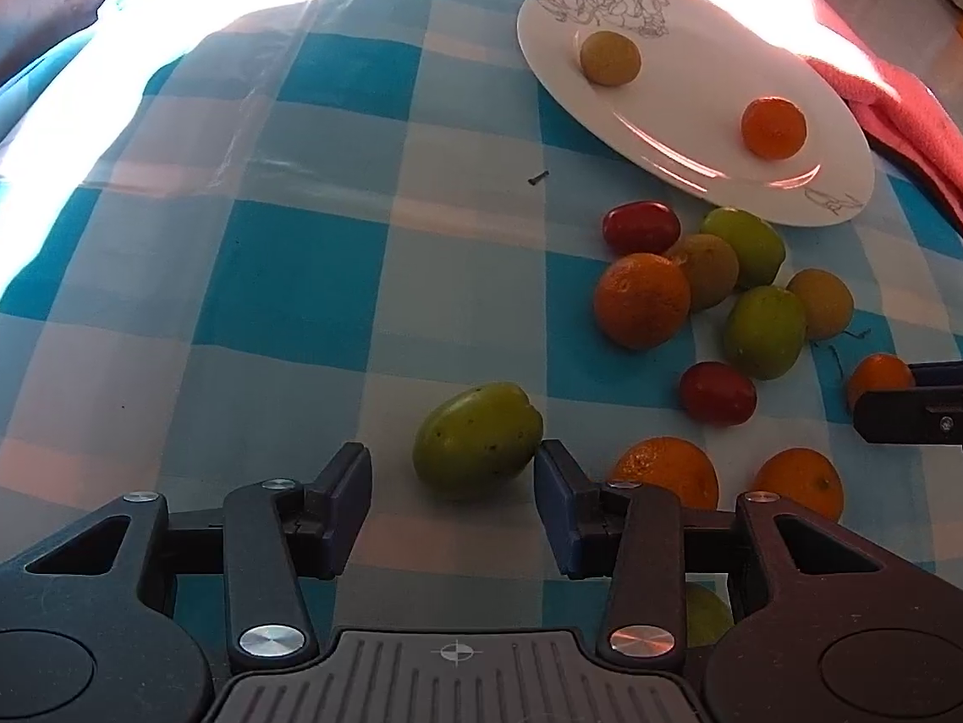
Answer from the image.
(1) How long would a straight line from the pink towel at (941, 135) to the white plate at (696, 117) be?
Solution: ~0.18 m
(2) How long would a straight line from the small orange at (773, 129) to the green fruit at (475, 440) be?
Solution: ~0.22 m
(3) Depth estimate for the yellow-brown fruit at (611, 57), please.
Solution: ~0.27 m
